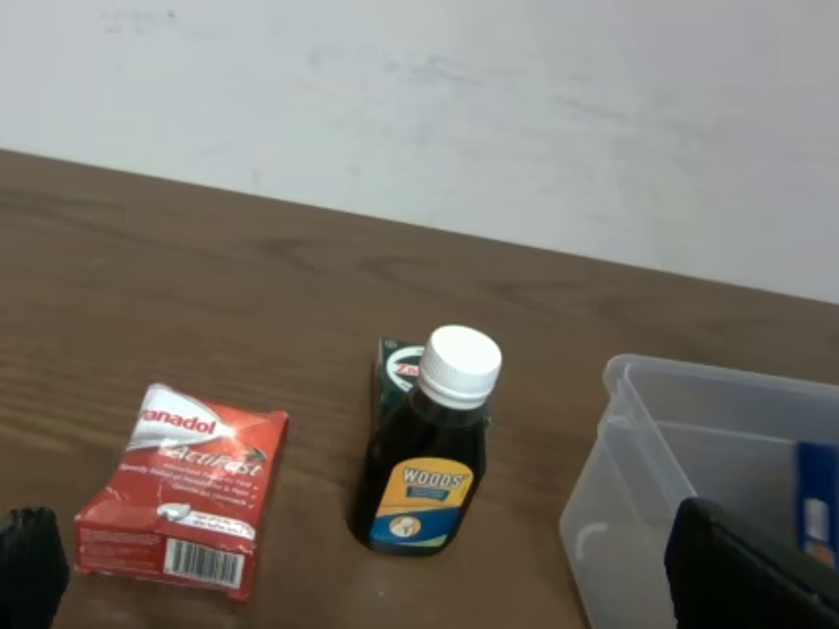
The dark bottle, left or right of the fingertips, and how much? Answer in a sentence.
It's 0.032 meters to the right.
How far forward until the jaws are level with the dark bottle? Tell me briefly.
Estimated 0.137 meters.
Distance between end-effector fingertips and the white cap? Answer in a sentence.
Distance is 0.157 meters.
